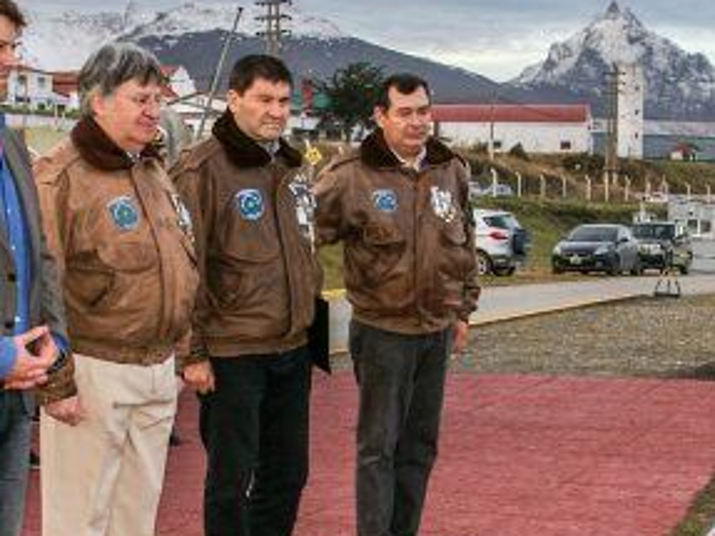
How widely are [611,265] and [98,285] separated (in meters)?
39.2

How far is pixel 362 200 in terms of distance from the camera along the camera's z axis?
684cm

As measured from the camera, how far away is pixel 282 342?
610 centimetres

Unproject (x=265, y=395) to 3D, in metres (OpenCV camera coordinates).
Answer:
(-0.35, 0.49, 6.20)

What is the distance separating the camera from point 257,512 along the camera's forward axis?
6271 millimetres

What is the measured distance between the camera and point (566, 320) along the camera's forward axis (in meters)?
21.5

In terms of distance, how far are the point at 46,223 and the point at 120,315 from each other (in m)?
0.38

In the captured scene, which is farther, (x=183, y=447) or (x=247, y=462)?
(x=183, y=447)

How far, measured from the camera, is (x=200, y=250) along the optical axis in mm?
6033

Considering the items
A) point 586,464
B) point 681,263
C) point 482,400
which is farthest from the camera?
point 681,263

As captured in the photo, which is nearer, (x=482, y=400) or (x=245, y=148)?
(x=245, y=148)

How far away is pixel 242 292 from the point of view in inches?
237

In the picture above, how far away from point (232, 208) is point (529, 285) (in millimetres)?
28603

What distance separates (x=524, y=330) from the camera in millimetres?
19233

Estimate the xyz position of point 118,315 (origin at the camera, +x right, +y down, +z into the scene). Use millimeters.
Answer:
(-781, 154, 5289)

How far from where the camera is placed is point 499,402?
12245 millimetres

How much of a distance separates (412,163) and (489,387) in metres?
6.37

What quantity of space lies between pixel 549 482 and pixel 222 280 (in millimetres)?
3623

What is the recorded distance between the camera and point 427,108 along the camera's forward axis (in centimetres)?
690

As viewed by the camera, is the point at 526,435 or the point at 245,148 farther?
the point at 526,435

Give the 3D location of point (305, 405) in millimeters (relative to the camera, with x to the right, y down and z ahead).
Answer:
(-205, 537, 6359)

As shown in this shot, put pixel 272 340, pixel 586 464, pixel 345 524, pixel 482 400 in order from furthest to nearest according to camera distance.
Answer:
pixel 482 400, pixel 586 464, pixel 345 524, pixel 272 340

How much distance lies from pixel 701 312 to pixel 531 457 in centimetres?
1383
